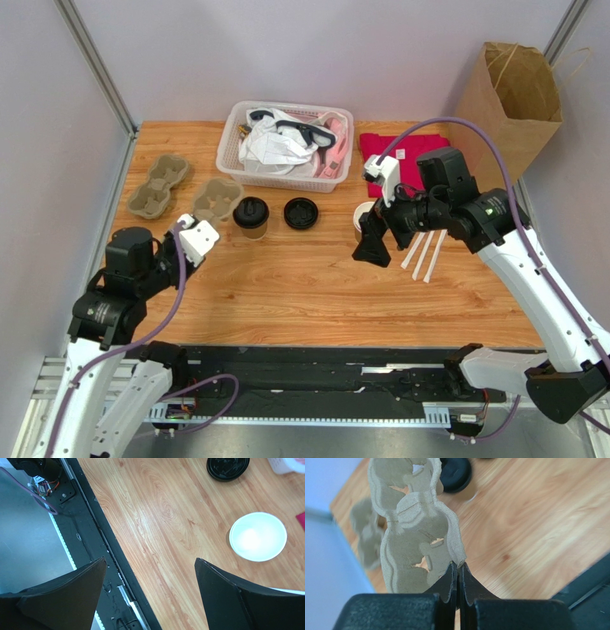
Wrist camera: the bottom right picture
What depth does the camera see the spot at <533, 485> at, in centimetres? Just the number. 34
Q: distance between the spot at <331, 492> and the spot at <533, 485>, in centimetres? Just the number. 68
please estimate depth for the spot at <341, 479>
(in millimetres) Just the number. 554
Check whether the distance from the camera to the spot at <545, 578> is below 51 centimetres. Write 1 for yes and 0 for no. 1
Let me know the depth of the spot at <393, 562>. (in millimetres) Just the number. 153
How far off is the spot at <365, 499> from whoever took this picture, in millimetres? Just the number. 448
